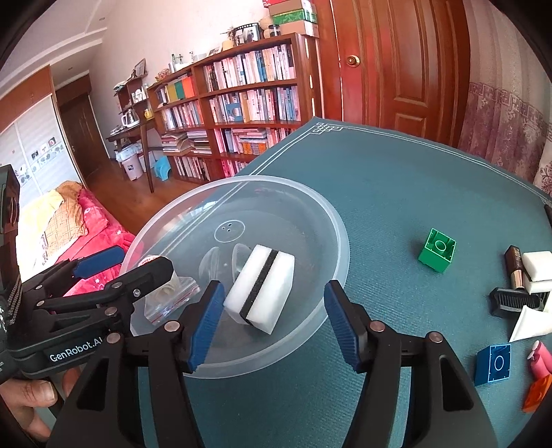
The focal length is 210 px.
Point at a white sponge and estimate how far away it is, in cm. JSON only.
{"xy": [255, 301], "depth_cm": 13.1}
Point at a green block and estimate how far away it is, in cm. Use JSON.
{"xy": [437, 251], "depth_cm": 15.2}
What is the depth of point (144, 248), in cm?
21.5
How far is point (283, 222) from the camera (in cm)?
23.3
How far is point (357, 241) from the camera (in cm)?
20.3
